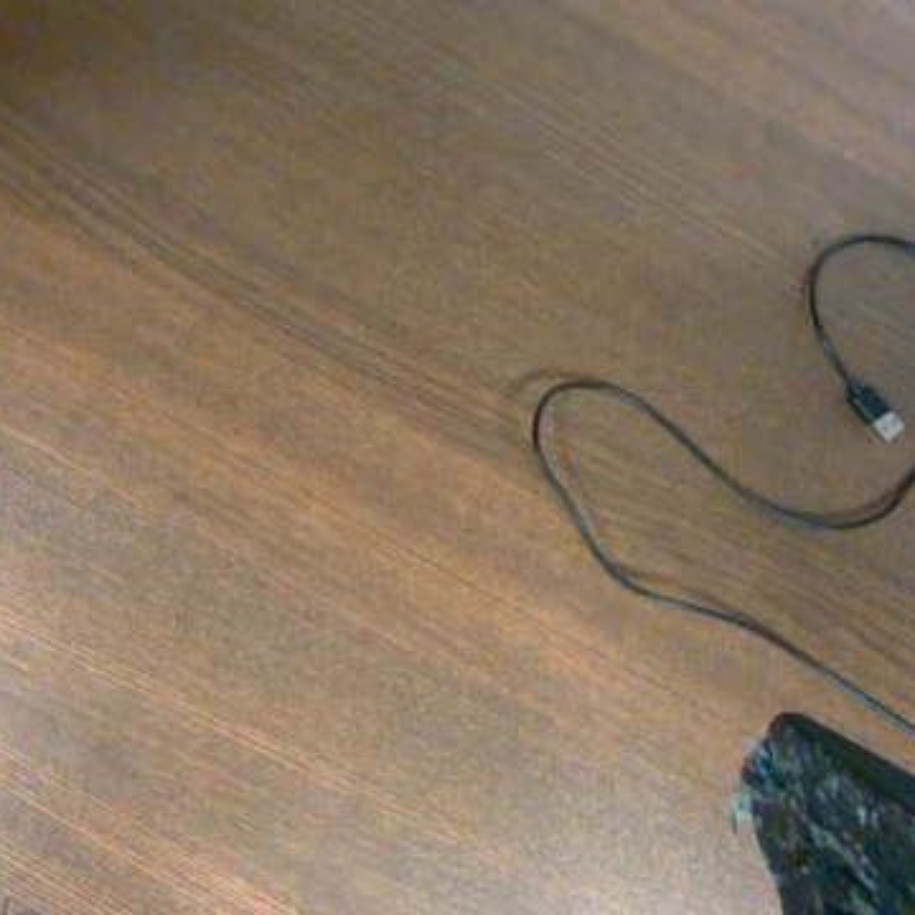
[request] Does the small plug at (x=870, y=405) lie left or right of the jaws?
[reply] Right.
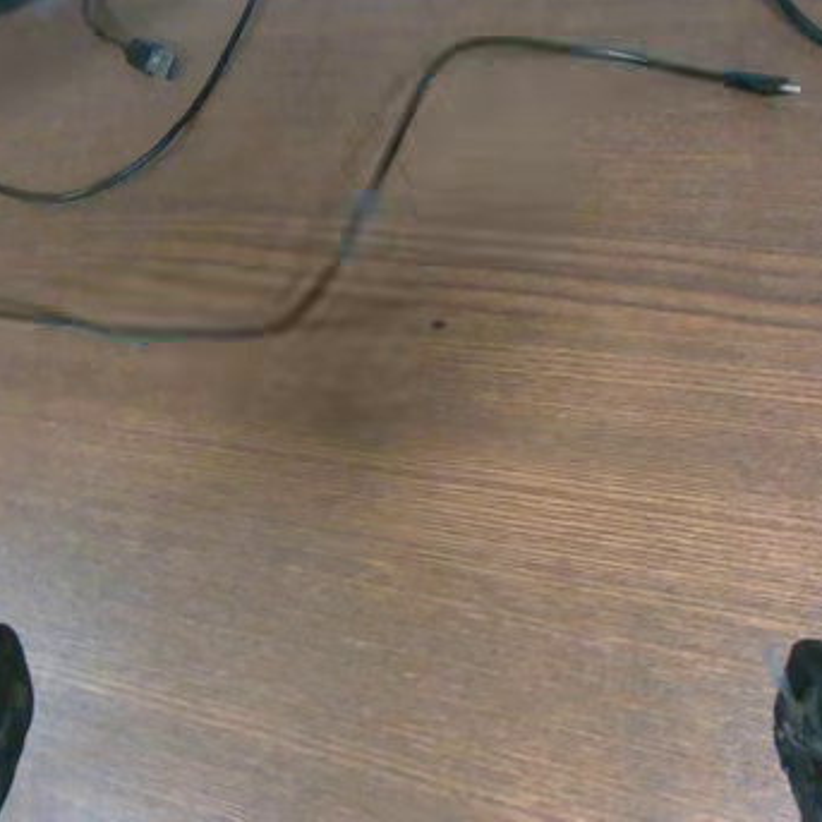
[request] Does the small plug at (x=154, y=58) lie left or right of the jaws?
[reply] Left.
